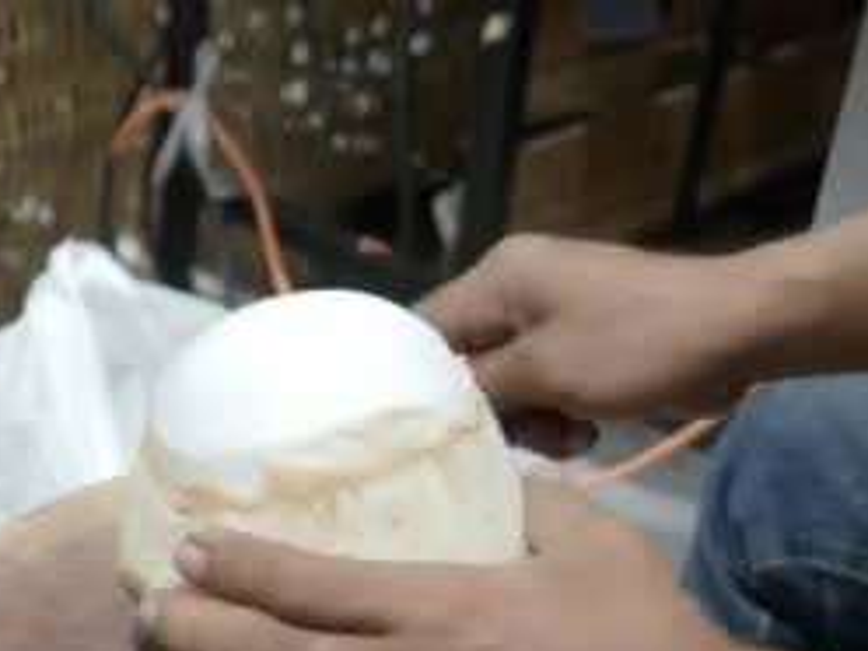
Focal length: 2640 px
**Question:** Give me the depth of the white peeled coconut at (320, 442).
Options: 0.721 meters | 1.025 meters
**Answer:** 1.025 meters

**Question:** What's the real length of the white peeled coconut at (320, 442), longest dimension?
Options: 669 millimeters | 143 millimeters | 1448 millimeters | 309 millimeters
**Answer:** 143 millimeters

